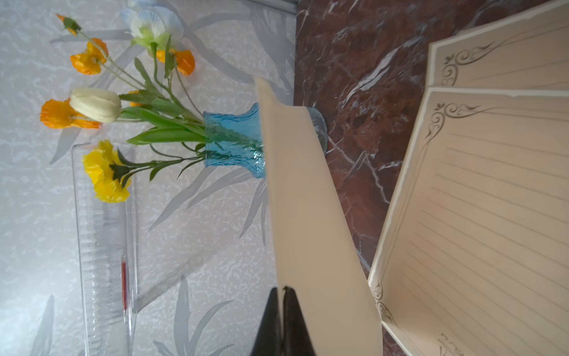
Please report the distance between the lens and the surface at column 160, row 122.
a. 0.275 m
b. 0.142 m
a
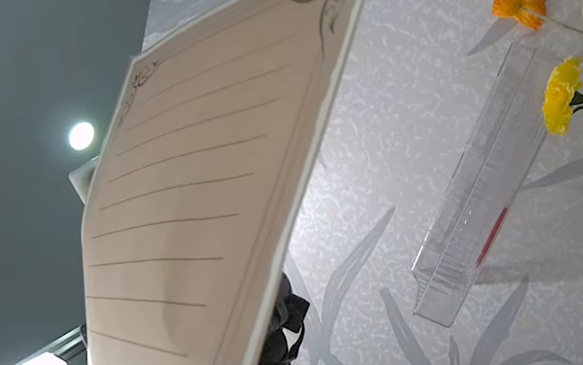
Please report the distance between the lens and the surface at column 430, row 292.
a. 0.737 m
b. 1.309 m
a
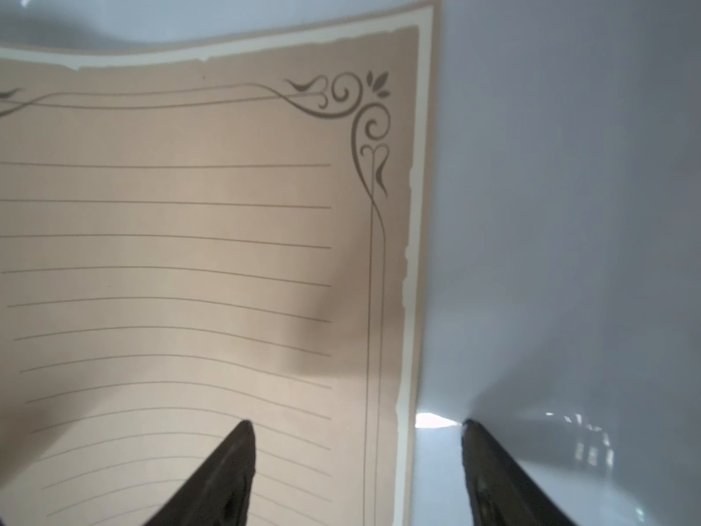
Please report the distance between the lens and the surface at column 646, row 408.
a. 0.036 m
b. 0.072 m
b
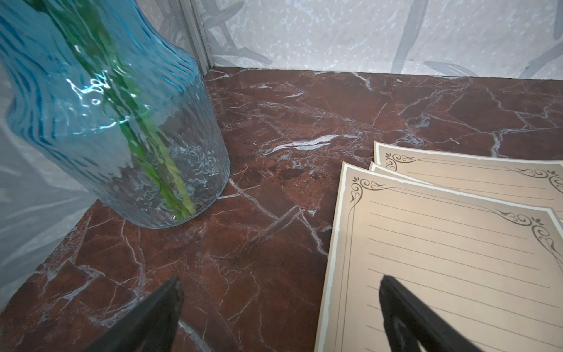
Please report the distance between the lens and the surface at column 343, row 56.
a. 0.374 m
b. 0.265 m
a
